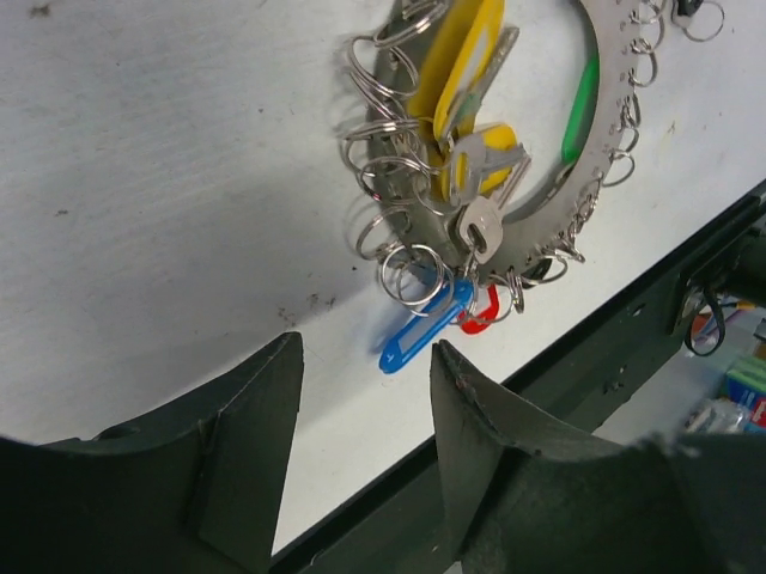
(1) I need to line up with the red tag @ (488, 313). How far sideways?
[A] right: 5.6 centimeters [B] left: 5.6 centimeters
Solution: A
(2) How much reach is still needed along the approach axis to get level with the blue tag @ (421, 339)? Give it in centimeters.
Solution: 2.1 centimeters
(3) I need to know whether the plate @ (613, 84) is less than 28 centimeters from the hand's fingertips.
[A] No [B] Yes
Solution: B
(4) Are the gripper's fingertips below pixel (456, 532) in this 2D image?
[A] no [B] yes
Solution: A
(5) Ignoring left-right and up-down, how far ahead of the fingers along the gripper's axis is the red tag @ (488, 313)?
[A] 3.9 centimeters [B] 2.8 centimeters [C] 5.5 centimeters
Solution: C
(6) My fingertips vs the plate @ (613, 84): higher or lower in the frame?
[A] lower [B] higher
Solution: A
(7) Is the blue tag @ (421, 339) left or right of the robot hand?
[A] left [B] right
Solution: B
